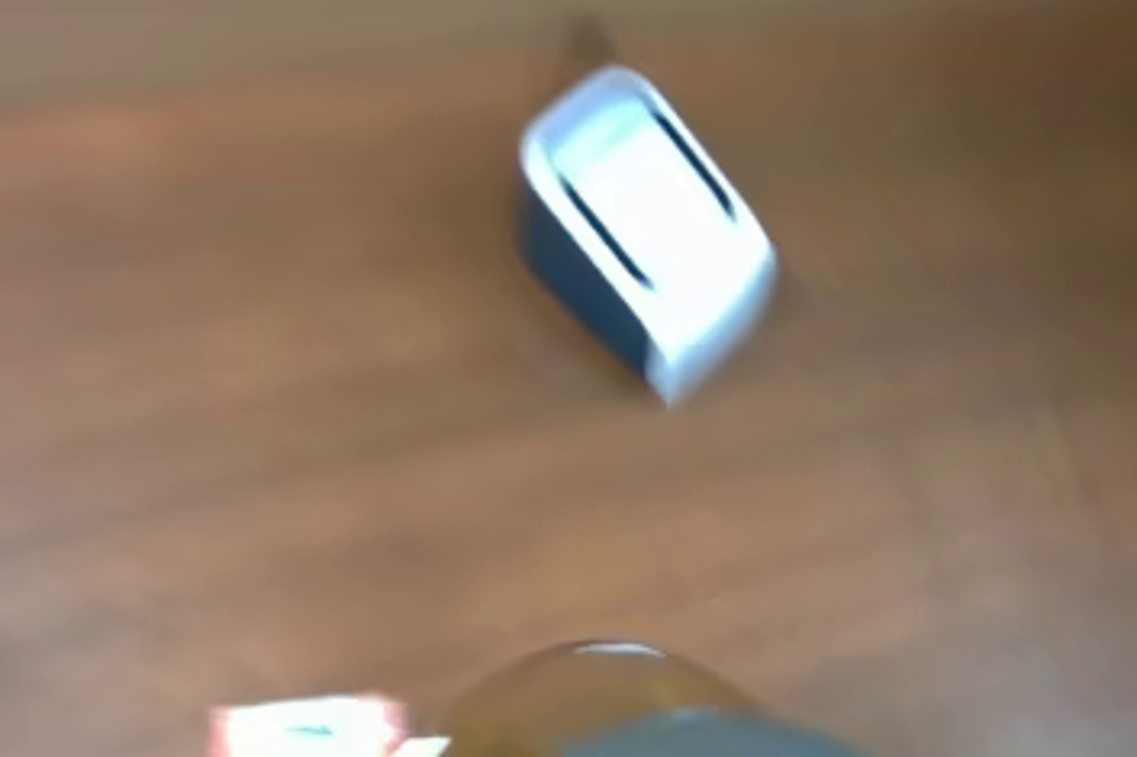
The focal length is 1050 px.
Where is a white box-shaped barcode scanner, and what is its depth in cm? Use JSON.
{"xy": [649, 246], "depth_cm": 48.5}
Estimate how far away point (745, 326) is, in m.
0.561
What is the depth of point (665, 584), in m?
0.497
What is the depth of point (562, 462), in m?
0.512
